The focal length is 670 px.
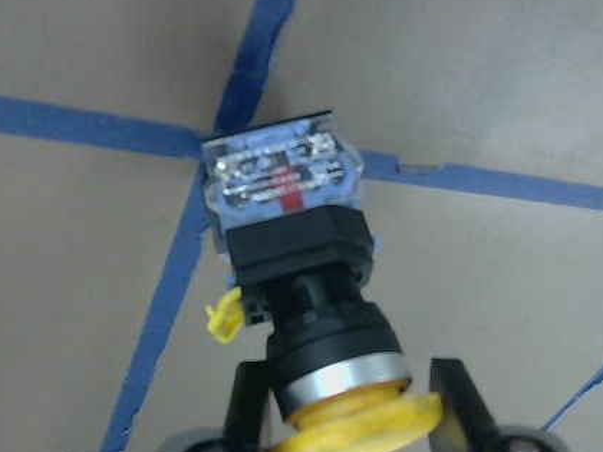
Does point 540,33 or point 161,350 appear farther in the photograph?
point 161,350

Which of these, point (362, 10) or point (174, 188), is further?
point (174, 188)

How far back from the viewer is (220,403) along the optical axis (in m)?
0.27

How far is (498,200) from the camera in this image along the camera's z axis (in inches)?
9.11

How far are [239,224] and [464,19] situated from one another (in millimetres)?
83

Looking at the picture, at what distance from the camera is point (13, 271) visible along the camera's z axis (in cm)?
19.3

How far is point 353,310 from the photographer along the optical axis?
0.14 meters

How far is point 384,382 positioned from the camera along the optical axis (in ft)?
0.45

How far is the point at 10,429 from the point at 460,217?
0.18m

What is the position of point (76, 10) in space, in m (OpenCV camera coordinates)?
(-0.049, -0.047, 0.147)

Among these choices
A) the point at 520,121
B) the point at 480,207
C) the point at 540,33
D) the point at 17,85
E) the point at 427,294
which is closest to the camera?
the point at 17,85

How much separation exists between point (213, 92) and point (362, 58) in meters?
0.04

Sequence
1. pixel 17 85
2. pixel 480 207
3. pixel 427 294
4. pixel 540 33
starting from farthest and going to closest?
pixel 427 294 > pixel 480 207 > pixel 540 33 > pixel 17 85

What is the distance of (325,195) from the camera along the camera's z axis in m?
0.15

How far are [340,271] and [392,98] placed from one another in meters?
0.06

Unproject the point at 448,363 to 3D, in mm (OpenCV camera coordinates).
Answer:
(32, 30, 146)

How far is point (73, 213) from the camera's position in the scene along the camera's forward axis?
185 millimetres

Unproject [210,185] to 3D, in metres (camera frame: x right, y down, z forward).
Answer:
(-0.021, -0.009, 0.155)

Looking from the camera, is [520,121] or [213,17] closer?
[213,17]

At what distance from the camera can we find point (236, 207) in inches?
5.96

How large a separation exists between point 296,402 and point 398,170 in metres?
0.09

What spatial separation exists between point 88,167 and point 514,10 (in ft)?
0.39

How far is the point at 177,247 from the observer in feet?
0.67
